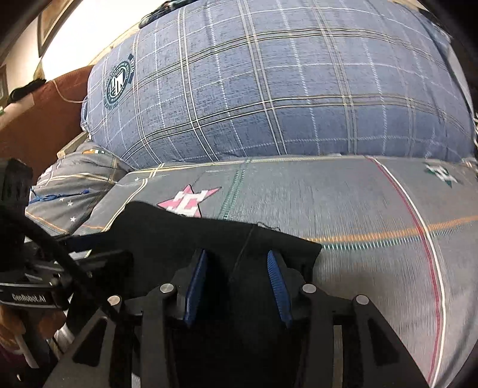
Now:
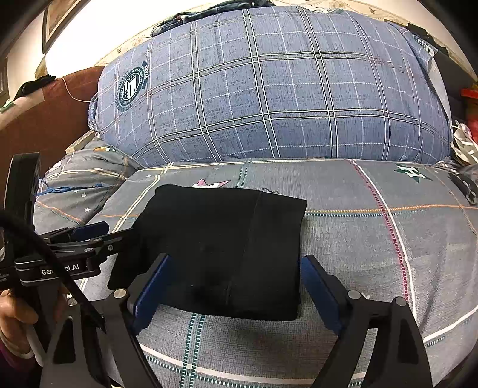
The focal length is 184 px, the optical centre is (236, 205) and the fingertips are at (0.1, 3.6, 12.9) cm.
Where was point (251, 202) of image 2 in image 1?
[241, 236]
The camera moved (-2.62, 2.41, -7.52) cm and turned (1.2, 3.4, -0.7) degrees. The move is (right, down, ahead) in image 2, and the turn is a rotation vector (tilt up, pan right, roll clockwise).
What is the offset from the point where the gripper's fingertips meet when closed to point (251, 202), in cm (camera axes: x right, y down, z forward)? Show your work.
Same point in image 1: (241, 236)
Lens distortion: small
Without the rotation = (241, 236) rotated by (-1.2, -3.4, 0.7) degrees = (230, 240)
Shift in y = 240 − 202 = 38 px
Pixels from centre = 240 − 205 = 35 px
Depth = (focal length × move down − pixels from centre × move ahead) / shift = (184 × 2.41 − 35 × (-7.52)) / 38 = (443.44 − (-263.2)) / 38 = 706.64 / 38 = 18.6 cm
Right of the camera = (x − centre x) × depth / focal length = (251 − 236) × 18.6 / 184 = 1.5 cm
Down from the camera = (y − centre y) × depth / focal length = (202 − 205) × 18.6 / 184 = -0.3 cm
From the fingertips = (right, down, depth) − fingertips = (1.5, -0.3, 18.6) − (0.1, 3.6, 12.9) = (1.4, -3.9, 5.7) cm
Is that point where the fingertips would close? no
